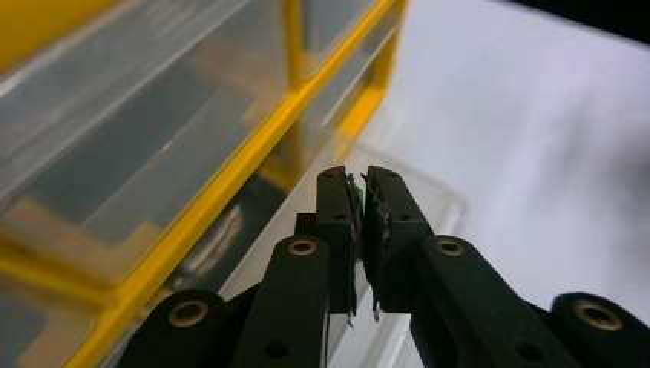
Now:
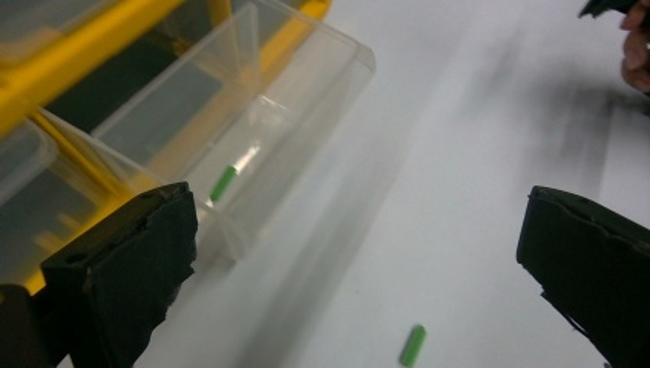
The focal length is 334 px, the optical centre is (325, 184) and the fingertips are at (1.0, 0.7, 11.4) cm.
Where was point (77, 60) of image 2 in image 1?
[176, 254]
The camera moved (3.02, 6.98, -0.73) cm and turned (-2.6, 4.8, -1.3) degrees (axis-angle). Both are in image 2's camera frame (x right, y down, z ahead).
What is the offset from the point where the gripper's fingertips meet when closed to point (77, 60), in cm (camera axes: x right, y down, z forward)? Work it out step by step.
Same point in image 1: (176, 254)
Lens distortion: small
Without the rotation = (176, 254) rotated by (2.6, -4.8, 1.3) degrees = (141, 237)
Shift in y = 237 - 60 = 177 px
Pixels from centre = 237 - 184 = 53 px
Depth = (focal length × move down - pixels from centre × move ahead) / shift = (334 × 6.98 - 53 × (-0.73)) / 177 = (2331.32 - (-38.69)) / 177 = 2370.01 / 177 = 13.4 cm
Right of the camera ≈ -10.1 cm
Down from the camera ≈ -5.0 cm
Offset = (right, down, depth) - fingertips = (-10.1, -5.0, 13.4) - (1.0, 0.7, 11.4) = (-11.1, -5.7, 2.0) cm
Between the fingers? no
